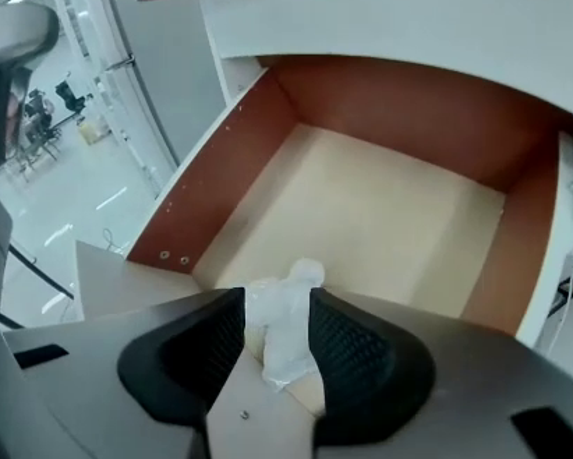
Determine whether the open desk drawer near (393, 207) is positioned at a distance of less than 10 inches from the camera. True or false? True.
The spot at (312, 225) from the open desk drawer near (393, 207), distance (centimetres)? 8.9 centimetres.
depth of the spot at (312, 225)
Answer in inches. 9.2 inches.
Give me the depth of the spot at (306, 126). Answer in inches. 10.4 inches.
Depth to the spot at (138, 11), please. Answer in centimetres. 24.4 centimetres.
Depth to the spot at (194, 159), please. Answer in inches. 7.5 inches.
